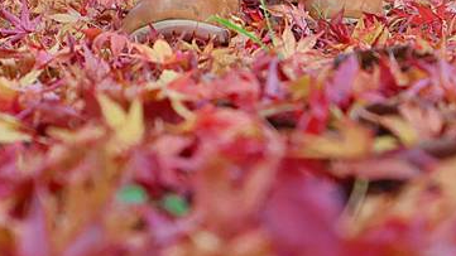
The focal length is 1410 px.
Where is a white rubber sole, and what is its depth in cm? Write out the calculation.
Location: (183, 30)
Edges: (130, 34), (229, 32)
Size in the image = √((229 - 130)² + (34 - 32)²) = 99 px
True size ≈ 9.6 cm
Depth = focal length · true size / size in the image = 1410 · 9.6 / 99 = 136.7 cm
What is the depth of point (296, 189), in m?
0.772
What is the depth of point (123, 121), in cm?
94.6
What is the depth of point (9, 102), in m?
1.045
